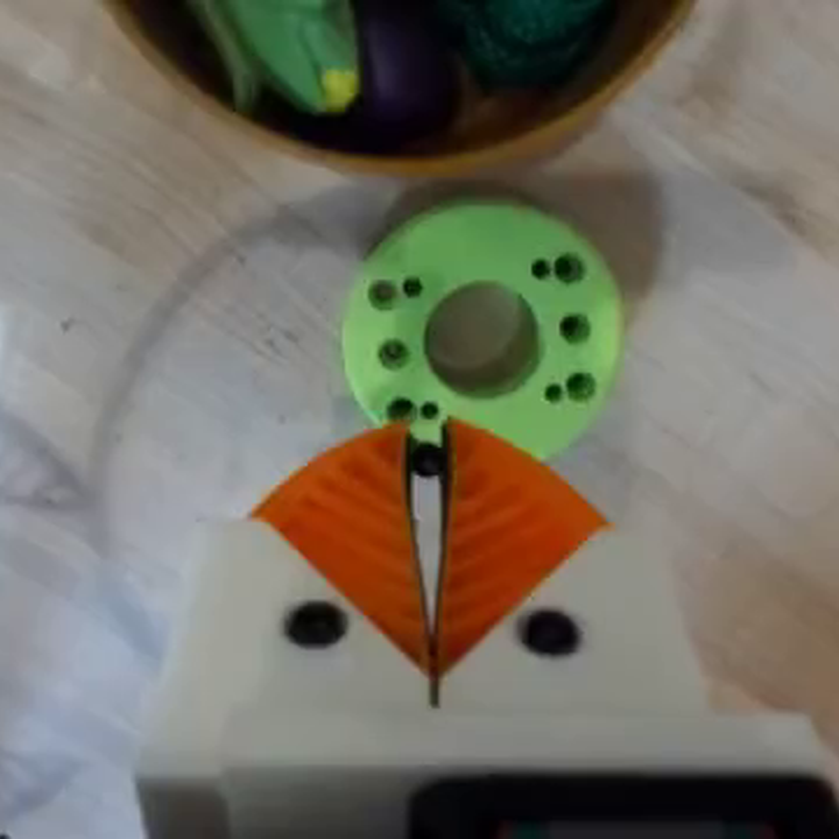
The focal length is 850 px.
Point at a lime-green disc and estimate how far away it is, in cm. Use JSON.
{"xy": [485, 313], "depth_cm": 28.4}
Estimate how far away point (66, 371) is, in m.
0.284
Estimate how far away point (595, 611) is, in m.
0.147
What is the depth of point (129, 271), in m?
0.278
